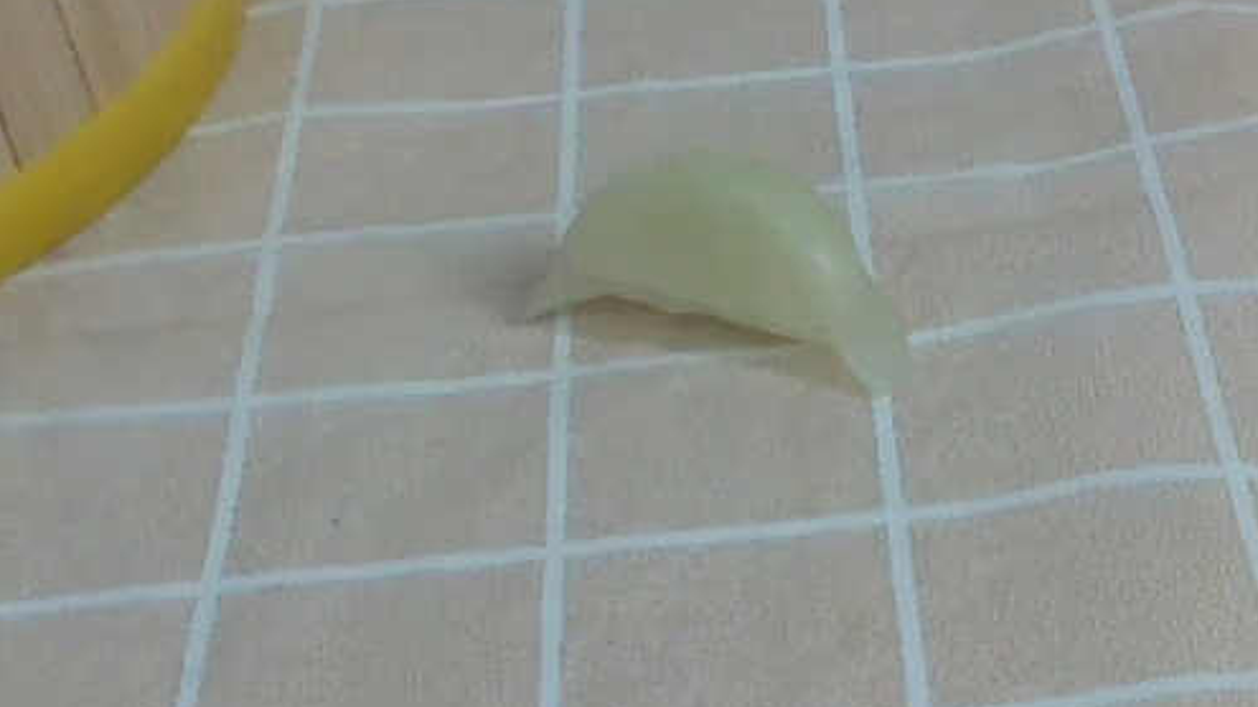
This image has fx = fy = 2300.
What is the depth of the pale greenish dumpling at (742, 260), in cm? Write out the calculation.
Actual size ≈ 5.0 cm
Edges: (574, 223), (881, 291)
Apparent size = √((881 − 574)² + (291 − 223)²) = 314 px
Depth = focal length × actual size / apparent size = 2300 × 5.0 / 314 = 36.6 cm
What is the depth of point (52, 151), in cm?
38.1
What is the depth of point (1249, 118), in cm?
39.1
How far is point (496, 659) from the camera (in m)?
0.31
